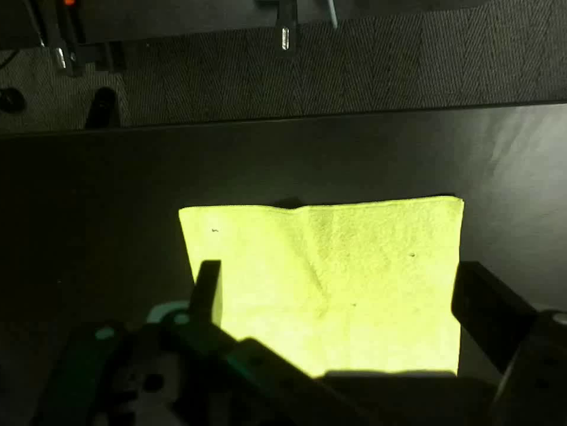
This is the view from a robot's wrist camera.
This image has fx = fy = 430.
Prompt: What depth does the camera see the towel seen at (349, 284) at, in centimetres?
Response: 59.3 centimetres

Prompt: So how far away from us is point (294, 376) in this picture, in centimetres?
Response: 8.6 centimetres

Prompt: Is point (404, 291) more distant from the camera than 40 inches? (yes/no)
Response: no

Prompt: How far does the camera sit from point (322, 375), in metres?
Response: 0.661 metres

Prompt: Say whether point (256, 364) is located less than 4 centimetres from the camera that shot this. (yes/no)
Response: no

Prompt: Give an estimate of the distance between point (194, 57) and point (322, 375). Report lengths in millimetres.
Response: 920 millimetres

